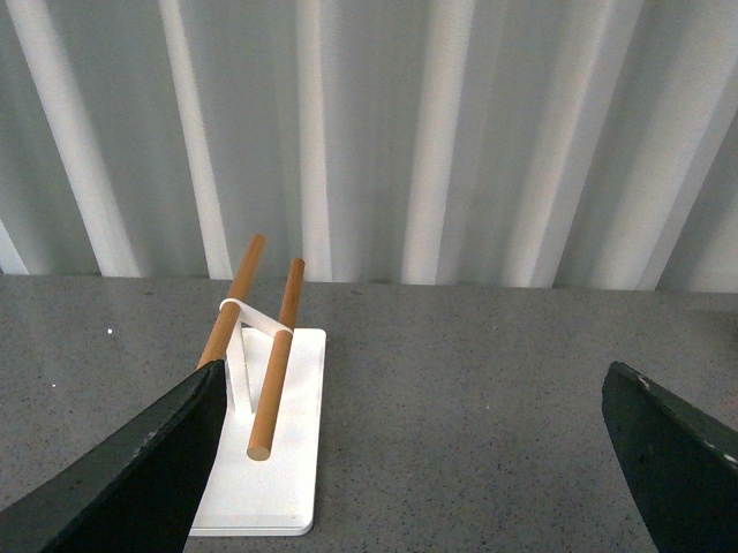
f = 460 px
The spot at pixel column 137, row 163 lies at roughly 601 mm from the camera.
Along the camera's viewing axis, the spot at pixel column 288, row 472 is 392 mm out.
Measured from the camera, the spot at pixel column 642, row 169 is 593 mm away.
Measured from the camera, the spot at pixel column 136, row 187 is 614 mm away.
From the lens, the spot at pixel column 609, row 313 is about 641 mm away.
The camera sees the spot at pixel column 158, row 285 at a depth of 653 mm.
